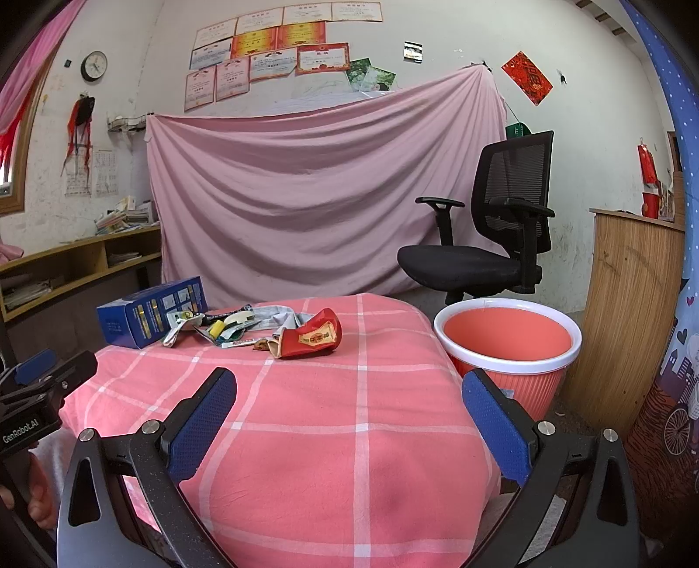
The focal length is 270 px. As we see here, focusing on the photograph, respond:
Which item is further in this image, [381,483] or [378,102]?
[378,102]

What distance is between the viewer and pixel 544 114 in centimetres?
104.1

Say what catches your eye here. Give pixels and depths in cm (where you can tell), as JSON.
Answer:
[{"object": "black office chair", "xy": [473, 266], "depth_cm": 69.9}, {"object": "wooden cabinet", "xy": [629, 323]}, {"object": "blue cardboard box", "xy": [150, 310], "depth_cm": 34.7}]

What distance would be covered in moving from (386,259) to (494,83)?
1.224m

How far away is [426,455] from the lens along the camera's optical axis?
151 millimetres

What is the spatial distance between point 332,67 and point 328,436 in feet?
4.946

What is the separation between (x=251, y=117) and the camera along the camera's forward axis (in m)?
1.027

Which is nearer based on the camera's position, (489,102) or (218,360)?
(218,360)

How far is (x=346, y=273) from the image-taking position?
4.068 feet

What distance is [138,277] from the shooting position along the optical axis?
1.253 meters

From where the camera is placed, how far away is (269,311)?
1.429 feet

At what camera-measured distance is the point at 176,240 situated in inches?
43.85

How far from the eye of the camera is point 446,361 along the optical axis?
11.68 inches

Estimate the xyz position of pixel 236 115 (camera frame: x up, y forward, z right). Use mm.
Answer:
(907, 1076, -567)

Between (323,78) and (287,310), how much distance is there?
1.262m

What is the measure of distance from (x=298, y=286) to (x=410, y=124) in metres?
0.960

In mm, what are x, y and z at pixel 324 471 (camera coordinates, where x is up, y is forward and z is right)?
(-116, 146, -14)

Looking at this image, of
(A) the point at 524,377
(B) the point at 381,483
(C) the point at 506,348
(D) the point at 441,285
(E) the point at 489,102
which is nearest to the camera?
(B) the point at 381,483
